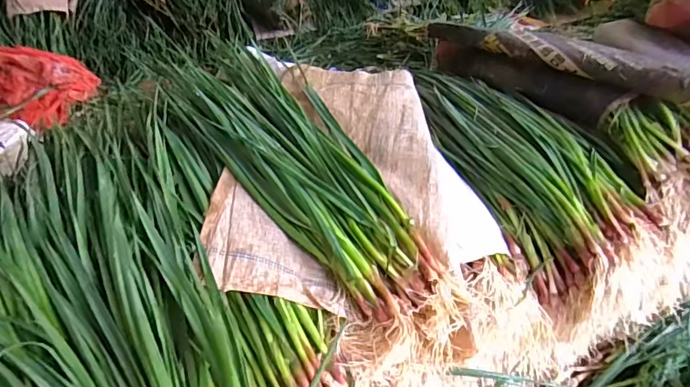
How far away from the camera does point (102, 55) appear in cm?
173.3

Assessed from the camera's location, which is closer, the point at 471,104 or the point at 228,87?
the point at 228,87

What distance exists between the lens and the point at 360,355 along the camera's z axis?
0.551 metres

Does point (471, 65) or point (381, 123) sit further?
point (471, 65)

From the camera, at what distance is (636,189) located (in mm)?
803

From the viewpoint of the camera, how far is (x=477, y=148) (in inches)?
32.38

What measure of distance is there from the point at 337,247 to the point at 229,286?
13.4 cm

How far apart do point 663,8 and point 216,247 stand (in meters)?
1.027

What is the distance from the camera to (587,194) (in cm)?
74.7

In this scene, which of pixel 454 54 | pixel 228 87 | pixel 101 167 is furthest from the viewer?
pixel 454 54

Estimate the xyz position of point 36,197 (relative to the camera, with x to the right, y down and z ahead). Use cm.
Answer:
(-39.1, 0.5, 60.1)

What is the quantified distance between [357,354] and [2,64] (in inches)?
61.91

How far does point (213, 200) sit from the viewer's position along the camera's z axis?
0.606 m

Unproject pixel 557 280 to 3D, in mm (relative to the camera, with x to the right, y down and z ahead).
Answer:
(324, 132, 721)

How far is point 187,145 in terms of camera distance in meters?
0.695

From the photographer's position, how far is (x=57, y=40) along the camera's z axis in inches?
64.37

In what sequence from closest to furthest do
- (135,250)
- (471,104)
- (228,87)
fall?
(135,250)
(228,87)
(471,104)

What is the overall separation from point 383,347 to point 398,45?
4.998 ft

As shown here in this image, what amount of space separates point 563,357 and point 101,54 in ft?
5.756

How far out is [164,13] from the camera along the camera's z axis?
1.742 metres

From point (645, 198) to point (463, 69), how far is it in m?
0.490

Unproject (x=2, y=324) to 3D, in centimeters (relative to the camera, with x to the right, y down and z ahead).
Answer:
(-33.9, 13.0, 46.7)

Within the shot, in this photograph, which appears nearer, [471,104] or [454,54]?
[471,104]
